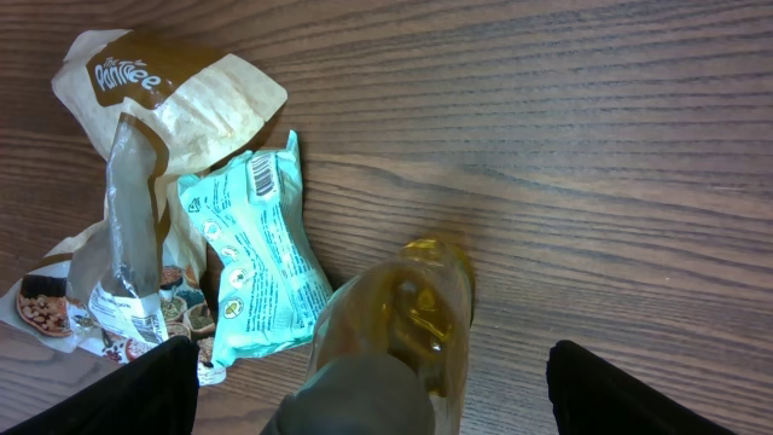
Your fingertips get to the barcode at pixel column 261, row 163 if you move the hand 0.070m to the left, 0.006m up and 0.141m forward.
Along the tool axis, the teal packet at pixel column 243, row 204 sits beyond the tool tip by 0.124m.
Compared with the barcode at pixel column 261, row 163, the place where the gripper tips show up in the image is lower.
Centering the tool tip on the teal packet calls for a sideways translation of 0.077m to the left.
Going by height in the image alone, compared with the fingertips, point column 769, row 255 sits higher.
